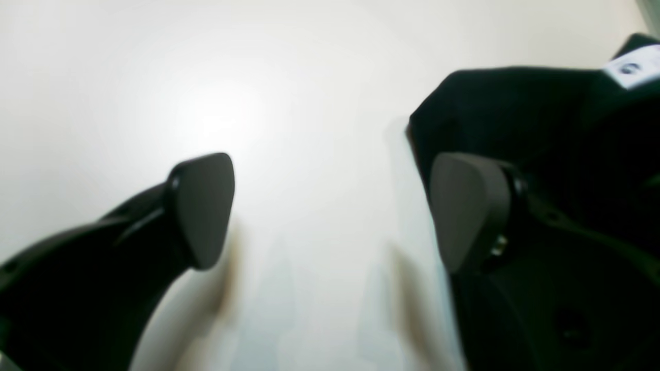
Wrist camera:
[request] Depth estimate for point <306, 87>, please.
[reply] ~178 millimetres
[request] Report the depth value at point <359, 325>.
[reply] ~150 millimetres
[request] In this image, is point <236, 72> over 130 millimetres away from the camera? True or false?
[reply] true
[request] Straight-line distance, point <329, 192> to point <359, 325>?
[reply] ~75 millimetres
